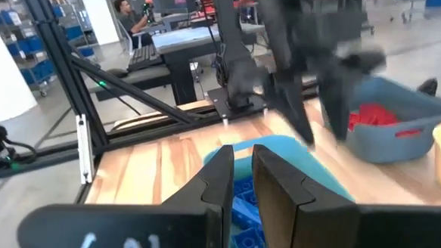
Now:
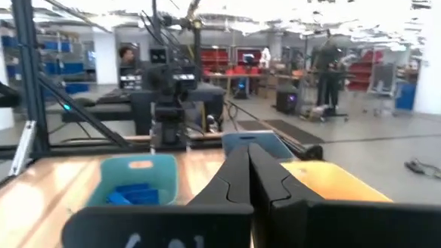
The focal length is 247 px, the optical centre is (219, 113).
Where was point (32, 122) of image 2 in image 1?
[83, 116]
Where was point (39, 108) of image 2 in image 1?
[84, 96]
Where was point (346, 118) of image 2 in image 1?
[371, 31]
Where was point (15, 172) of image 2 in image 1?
[87, 179]
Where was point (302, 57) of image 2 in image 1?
out of view
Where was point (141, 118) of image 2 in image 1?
[182, 79]
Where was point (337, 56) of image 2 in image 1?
out of view
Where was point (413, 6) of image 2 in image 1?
out of view
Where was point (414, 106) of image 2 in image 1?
out of view
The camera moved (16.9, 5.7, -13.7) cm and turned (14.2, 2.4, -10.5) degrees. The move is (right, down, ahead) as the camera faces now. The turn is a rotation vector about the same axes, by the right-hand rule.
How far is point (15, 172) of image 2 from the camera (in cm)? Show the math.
Same point in image 1: (87, 179)
Lens distortion: small
Without the rotation = (87, 179) rotated by (-14.2, -2.4, 10.5) degrees = (43, 222)
Parallax in y = 222 - 172 = 50 px
Pixels from centre = 222 - 113 = 109 px
Depth = (focal length * move down - pixels from centre * move ahead) / parallax = (247 * 5.7 - 109 * (-13.7)) / 50 = (1407.9 - (-1493.3)) / 50 = 2901.2 / 50 = 58.0 cm
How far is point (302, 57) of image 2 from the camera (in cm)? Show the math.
Same point in image 1: out of view, so can't triangulate
Depth ≈ 508.8 cm
